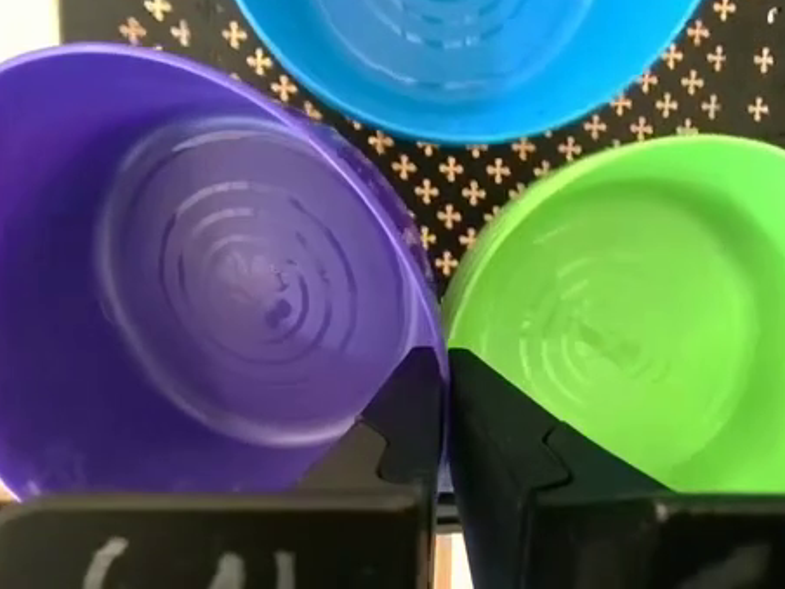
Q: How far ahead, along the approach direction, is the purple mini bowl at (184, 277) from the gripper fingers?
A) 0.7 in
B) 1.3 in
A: B
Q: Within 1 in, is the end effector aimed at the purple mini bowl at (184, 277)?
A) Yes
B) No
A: B
